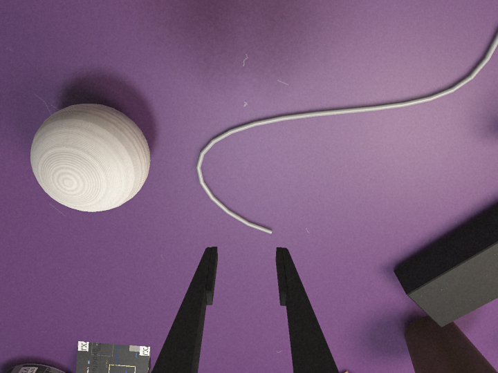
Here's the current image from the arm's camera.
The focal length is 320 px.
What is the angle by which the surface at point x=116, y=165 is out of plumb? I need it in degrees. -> Around 41 deg
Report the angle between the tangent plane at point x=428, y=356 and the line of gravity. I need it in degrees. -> Around 8 deg
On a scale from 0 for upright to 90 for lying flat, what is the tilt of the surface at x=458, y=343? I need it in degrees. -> Around 8 deg
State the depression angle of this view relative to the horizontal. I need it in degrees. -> Around 62 deg
